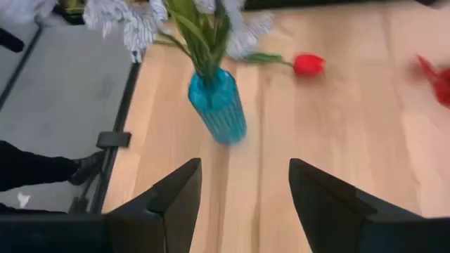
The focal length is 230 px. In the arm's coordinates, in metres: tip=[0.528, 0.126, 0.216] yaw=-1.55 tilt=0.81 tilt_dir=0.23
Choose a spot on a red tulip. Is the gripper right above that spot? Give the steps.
Red tulip: pixel (308, 62)
Where the gripper would land: (267, 207)
Error right in the image ≈ 0.075 m
Error up in the image ≈ 0.197 m
Image right, in the arm's axes = (cos(yaw), sin(yaw)) = (cos(-1.55), sin(-1.55)) = (0.021, -1.000)
Image up, in the arm's axes = (-sin(yaw), cos(yaw)) = (1.000, 0.021)
Move = error right × image right + error up × image up = 0.075 × (0.021, -1.000) + 0.197 × (1.000, 0.021) = (0.199, -0.071) m
Goal = tip + move = (0.528, 0.126) + (0.199, -0.071) = (0.727, 0.055) m
Length of the move = √(0.199² + (-0.071)²) = 0.211 m
Lined up (within 0.02 m)? 0.211 ≥ 0.02, so no
